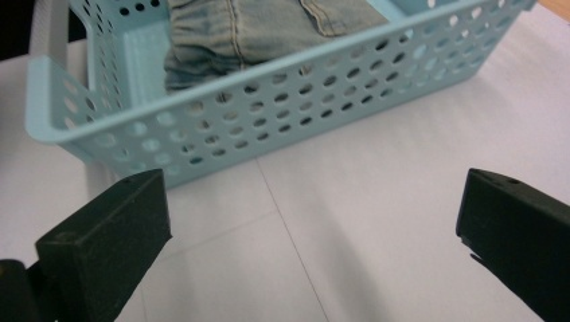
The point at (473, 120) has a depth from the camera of 21.2cm.
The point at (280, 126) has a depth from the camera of 18.6cm.
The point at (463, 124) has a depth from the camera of 21.1cm.
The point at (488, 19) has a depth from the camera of 17.3cm.
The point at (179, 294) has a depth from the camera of 16.7cm.
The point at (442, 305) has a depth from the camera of 15.5cm.
